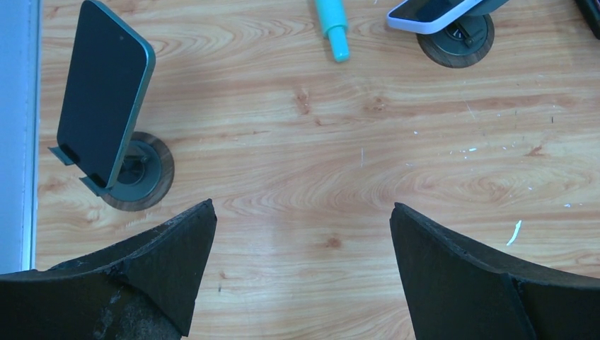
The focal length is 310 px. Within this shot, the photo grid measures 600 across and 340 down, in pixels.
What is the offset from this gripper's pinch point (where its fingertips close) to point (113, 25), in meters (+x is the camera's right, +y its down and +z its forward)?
(-0.134, -0.122, 0.064)

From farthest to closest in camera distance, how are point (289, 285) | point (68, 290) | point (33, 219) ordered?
point (33, 219)
point (289, 285)
point (68, 290)

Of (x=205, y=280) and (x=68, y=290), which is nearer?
(x=68, y=290)

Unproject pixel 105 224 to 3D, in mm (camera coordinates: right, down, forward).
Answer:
(-233, 60, 353)

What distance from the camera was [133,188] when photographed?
34.6 cm

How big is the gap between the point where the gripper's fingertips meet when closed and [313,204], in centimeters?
20.6

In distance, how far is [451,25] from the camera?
36.3cm

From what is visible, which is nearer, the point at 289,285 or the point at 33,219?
the point at 289,285

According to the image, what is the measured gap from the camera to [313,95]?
0.370 meters

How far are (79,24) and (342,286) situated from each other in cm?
33.9

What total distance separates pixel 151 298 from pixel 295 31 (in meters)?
0.363

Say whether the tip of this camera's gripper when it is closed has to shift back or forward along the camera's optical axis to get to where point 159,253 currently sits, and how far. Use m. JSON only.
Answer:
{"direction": "back", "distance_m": 0.059}

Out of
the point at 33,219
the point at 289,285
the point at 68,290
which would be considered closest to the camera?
the point at 68,290

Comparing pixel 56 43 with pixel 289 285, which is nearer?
pixel 289 285

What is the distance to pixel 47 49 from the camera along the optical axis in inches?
14.89

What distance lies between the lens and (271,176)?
358 millimetres

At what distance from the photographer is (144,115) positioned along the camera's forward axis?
14.49 inches

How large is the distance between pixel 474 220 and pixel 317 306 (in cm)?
20.5

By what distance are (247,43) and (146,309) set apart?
14.03 inches

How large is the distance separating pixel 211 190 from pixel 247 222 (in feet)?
0.187

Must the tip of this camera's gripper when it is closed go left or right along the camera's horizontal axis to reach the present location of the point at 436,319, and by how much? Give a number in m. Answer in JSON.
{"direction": "right", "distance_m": 0.044}

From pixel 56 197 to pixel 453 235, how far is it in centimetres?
42.8

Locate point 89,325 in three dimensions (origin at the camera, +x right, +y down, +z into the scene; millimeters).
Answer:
(-44, 31, 61)

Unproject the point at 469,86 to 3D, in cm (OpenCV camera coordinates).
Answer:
(20.0, -10.5, 37.0)

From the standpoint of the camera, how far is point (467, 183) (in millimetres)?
356

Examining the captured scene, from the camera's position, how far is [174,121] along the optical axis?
1.204ft

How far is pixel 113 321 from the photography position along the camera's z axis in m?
0.069
